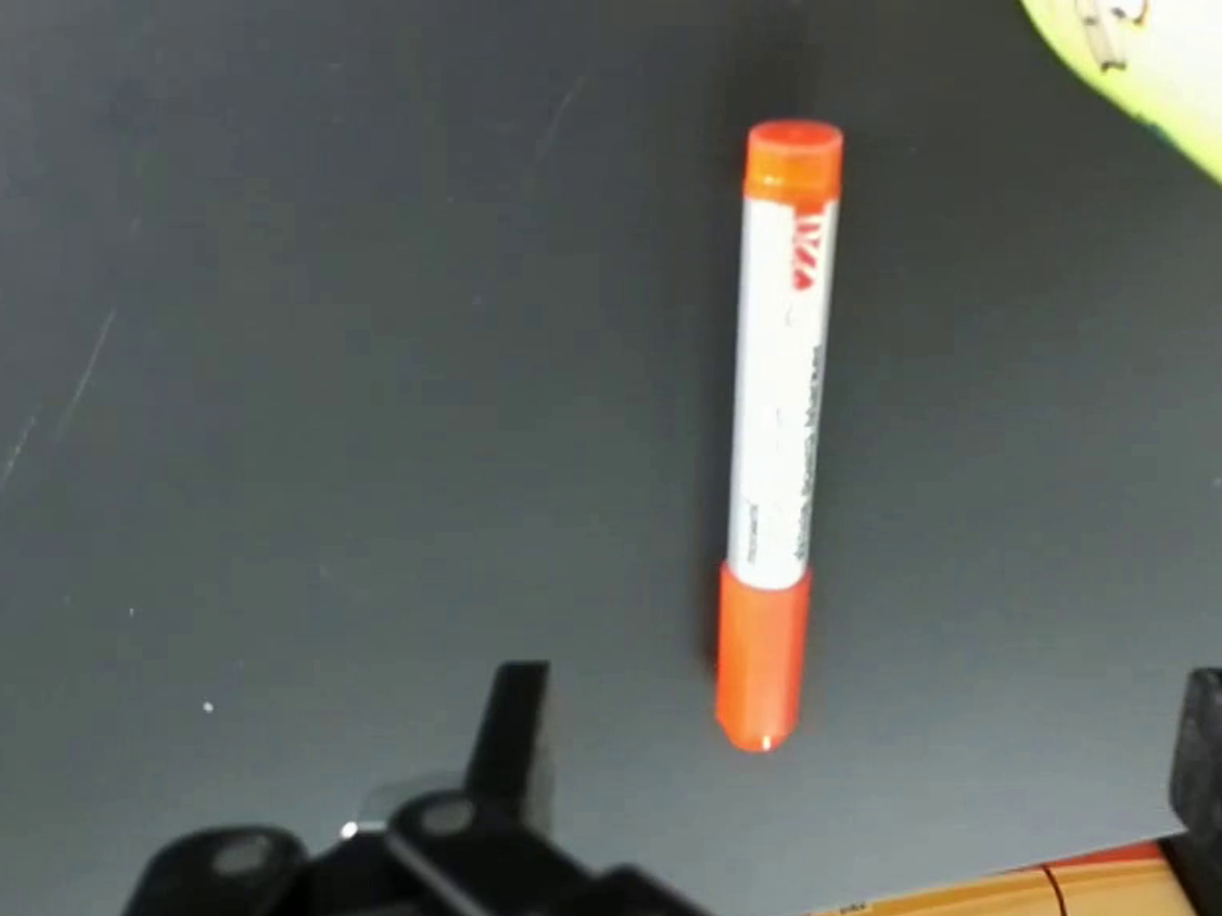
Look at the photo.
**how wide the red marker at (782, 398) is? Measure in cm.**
About 1.7 cm across.

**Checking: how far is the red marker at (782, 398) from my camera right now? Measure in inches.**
That's 8.8 in.

